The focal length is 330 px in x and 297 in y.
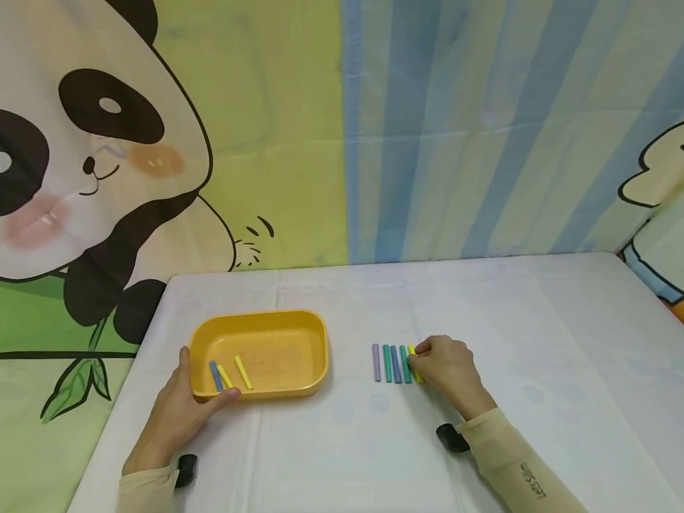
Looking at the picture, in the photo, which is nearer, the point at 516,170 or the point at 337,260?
the point at 516,170

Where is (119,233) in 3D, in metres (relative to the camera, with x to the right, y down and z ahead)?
(-0.407, -0.048, 0.573)

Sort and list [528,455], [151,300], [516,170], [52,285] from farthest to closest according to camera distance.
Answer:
1. [151,300]
2. [516,170]
3. [52,285]
4. [528,455]

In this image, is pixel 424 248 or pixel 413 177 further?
pixel 424 248

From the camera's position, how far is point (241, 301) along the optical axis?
0.718 metres

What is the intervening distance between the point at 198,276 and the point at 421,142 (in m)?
0.578

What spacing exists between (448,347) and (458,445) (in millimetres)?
141

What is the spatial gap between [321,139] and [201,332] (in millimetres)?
435

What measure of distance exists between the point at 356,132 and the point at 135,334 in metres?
0.594

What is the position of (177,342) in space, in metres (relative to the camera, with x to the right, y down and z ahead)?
(-0.331, 0.193, 0.641)

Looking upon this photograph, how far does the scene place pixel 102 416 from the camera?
0.525 meters

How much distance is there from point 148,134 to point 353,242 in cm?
44.2

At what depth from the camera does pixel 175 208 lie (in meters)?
0.625

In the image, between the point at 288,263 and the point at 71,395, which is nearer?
the point at 71,395

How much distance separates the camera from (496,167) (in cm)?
59.1

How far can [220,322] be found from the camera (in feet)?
2.058

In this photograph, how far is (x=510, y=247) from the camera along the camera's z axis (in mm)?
766

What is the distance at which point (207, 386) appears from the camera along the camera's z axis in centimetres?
56.0

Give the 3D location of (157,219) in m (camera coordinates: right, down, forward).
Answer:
(-0.376, -0.085, 0.642)

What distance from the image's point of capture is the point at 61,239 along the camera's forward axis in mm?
477

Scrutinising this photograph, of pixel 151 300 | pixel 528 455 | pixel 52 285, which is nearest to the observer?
pixel 528 455

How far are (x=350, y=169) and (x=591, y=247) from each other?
585 millimetres

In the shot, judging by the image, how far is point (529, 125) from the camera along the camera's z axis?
1.780ft
